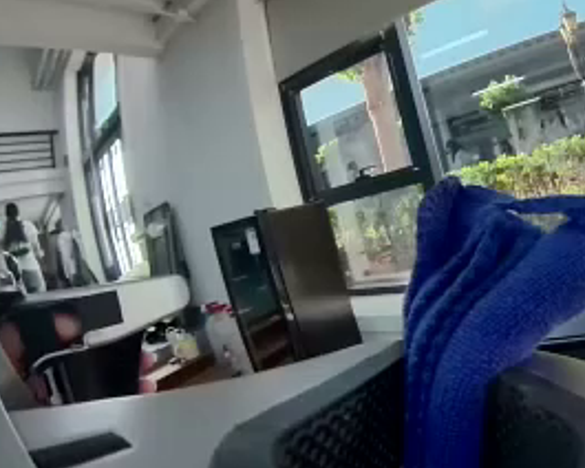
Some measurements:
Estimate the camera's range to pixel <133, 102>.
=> The depth is 135.1in.
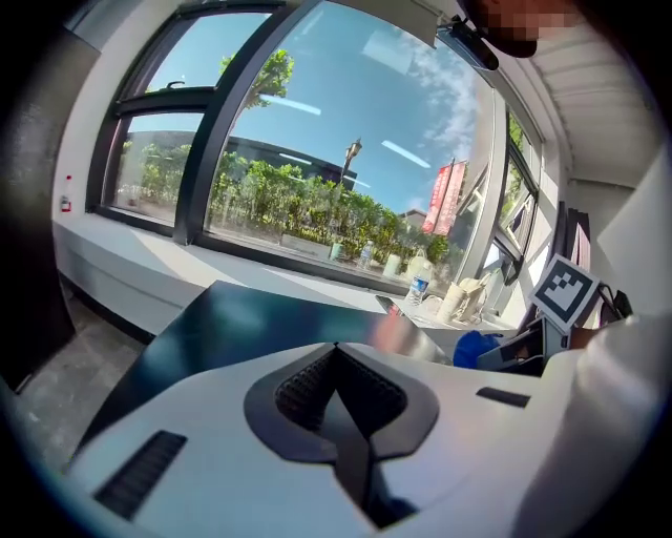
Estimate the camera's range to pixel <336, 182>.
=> The depth is 28.7in.
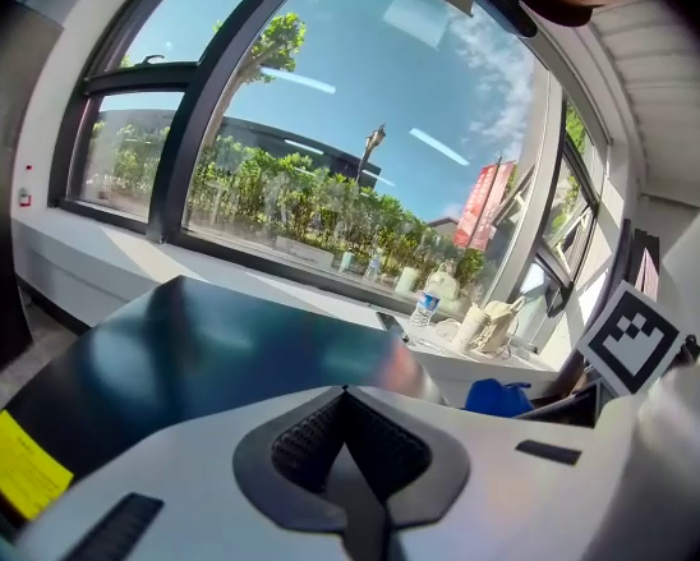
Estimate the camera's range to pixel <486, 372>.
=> The depth is 27.6in.
